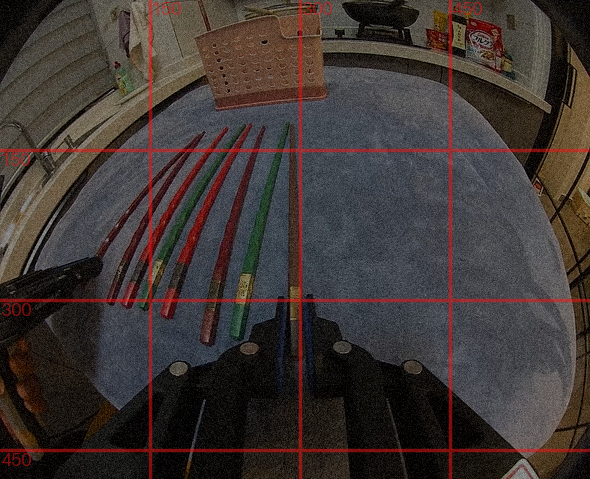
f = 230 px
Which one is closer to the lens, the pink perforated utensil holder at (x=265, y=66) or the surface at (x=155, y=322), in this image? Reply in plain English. The nearer one is the surface at (x=155, y=322).
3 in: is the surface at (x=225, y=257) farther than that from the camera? Yes.
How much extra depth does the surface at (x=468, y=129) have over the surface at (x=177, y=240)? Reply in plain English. 2.2 in farther.
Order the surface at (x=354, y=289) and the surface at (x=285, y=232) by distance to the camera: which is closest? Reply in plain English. I'd say the surface at (x=354, y=289).
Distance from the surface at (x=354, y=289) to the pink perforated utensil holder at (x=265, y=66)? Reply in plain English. About 12.5 in, straight-line.
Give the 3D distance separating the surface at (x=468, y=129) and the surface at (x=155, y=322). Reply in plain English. My estimate is 16.2 in.
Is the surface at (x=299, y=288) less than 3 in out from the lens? No.
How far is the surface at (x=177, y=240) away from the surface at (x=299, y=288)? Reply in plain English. I get 4.2 in.
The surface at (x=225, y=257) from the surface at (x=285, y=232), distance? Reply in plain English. Somewhere around 1.7 in.
